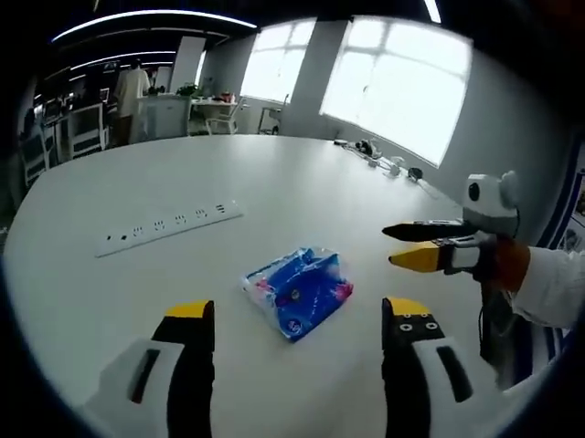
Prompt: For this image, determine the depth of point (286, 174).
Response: Approximately 22.7 inches.

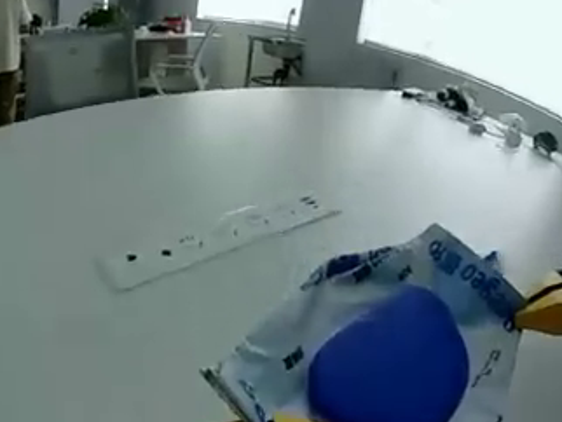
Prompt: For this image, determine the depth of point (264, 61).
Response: Approximately 122.9 inches.

